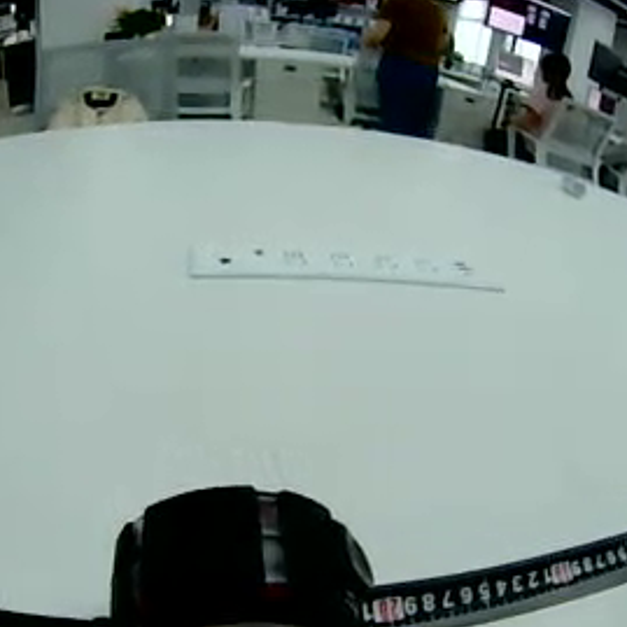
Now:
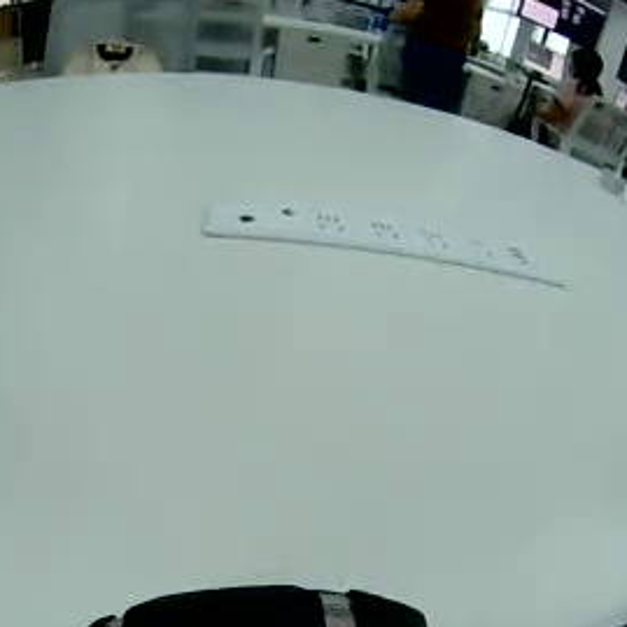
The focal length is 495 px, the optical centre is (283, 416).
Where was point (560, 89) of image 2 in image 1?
[533, 95]
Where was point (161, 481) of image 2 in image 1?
[167, 465]
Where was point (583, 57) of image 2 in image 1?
[551, 61]
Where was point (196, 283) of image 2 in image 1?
[186, 316]
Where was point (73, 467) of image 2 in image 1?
[100, 459]
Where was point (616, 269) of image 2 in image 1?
[567, 269]
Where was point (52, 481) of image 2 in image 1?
[84, 470]
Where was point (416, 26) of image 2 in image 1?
[388, 46]
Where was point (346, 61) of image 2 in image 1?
[323, 85]
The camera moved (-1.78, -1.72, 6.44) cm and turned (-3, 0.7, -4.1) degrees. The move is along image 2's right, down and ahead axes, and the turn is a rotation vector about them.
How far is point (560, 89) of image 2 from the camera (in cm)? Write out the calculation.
In image 1: (533, 95)
Lens distortion: too large to triangulate
Estimated depth ~ 200.3 cm
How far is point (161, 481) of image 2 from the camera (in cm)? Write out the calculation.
In image 1: (167, 465)
Lens distortion: small
Corrected for the turn = (167, 465) rotated by (3, -0.7, 4.1) degrees = (159, 430)
Parallax in y = 430 - 481 = -51 px
Pixels from centre = 430 - 416 = 14 px
Depth = (focal length * move down - pixels from centre * move ahead) / parallax = (495 * (-1.72) - 14 * 6.44) / (-51) = (-851.4 - 90.16) / (-51) = -941.56 / (-51) = 18.5 cm
